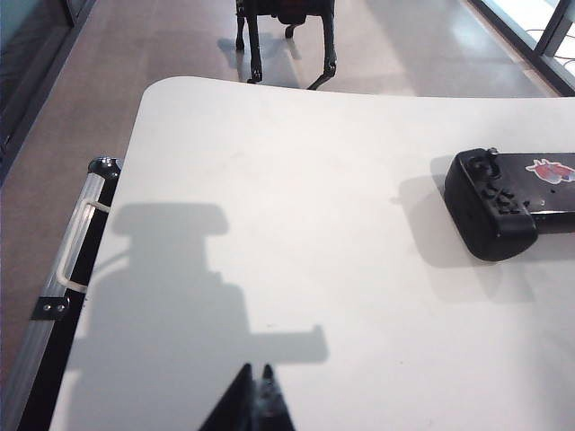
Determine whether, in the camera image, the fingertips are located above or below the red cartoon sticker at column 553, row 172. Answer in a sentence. The fingertips appear below the red cartoon sticker at column 553, row 172 in the camera image.
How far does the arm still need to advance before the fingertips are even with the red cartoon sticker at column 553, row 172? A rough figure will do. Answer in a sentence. The axial distance from the jaws to the red cartoon sticker at column 553, row 172 is 29 centimetres.
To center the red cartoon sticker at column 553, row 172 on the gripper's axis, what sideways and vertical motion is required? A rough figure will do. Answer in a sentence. The gripper should go 25 centimetres to the right and 7 centimetres down.
